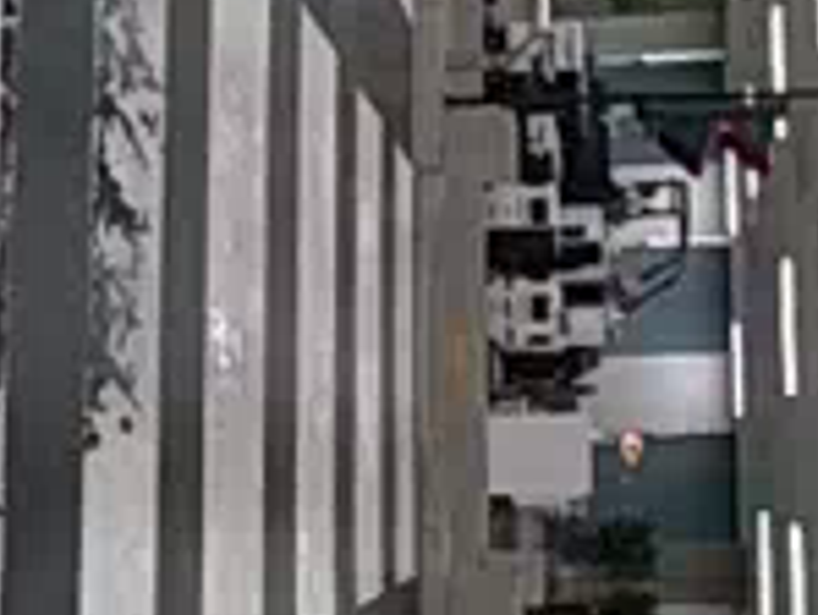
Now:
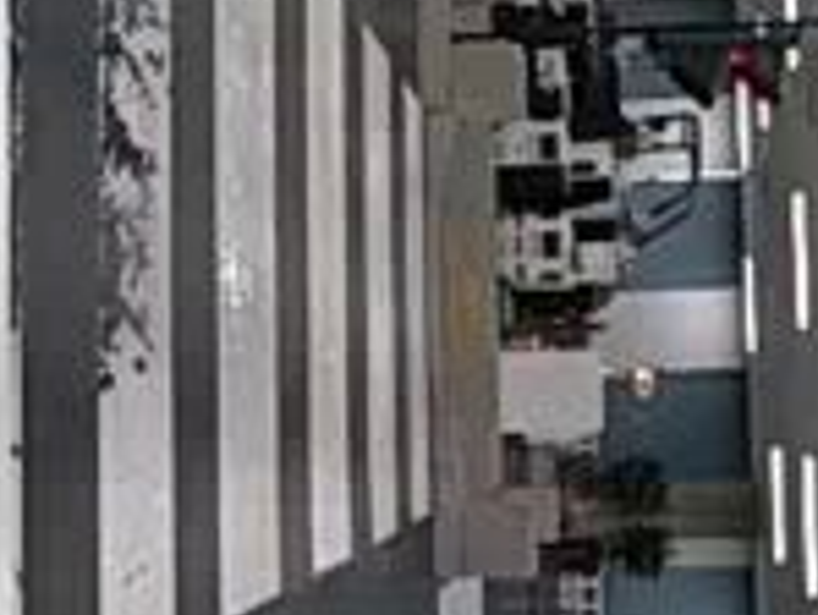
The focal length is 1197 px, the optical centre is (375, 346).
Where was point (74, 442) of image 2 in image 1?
[56, 504]
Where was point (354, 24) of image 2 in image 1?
[347, 88]
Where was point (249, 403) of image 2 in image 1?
[235, 464]
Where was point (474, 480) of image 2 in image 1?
[460, 543]
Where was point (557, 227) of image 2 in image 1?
[546, 290]
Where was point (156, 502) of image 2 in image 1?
[138, 563]
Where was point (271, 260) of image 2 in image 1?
[260, 321]
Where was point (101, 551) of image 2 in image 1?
[81, 613]
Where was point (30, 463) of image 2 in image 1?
[10, 525]
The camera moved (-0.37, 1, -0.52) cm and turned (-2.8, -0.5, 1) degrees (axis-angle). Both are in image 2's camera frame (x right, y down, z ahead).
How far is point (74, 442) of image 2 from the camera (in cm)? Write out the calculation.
In image 1: (56, 504)
Lens distortion: small
Corrected for the turn = (56, 504) rotated by (2.8, 0.5, -1) degrees = (71, 450)
Shift in y = 450 - 442 = 8 px, too small to triangulate
Estimated depth ≈ 235.1 cm
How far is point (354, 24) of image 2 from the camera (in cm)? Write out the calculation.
In image 1: (347, 88)
Lens distortion: small
Corrected for the turn = (347, 88) rotated by (2.8, 0.5, -1) degrees = (352, 27)
Shift in y = 27 - 24 = 3 px, too small to triangulate
Estimated depth ≈ 488.3 cm
